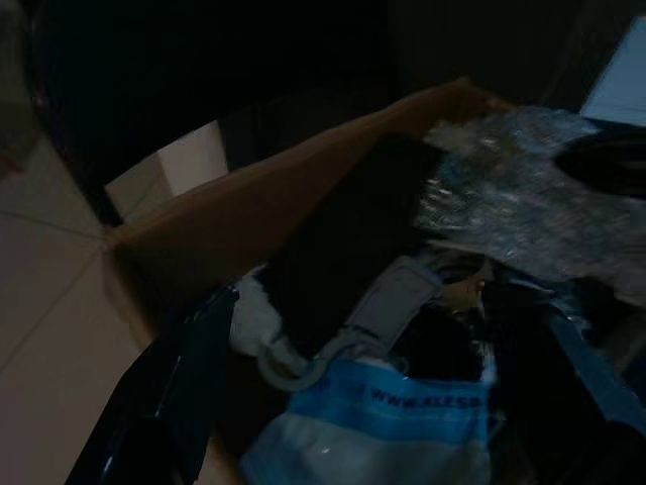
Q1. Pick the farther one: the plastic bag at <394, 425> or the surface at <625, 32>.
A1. I'd go with the surface at <625, 32>.

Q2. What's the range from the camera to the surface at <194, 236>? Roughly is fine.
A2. About 0.39 m from the camera.

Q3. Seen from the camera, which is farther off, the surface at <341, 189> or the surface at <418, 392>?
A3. The surface at <341, 189>, by depth.

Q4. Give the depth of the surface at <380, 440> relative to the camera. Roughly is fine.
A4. About 0.34 m.

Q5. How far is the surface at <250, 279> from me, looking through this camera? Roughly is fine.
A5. Around 0.47 m.

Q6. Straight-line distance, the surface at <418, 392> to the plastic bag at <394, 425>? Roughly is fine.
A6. Around 0.04 m.

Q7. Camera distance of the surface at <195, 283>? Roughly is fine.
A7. I'd estimate 0.44 m.

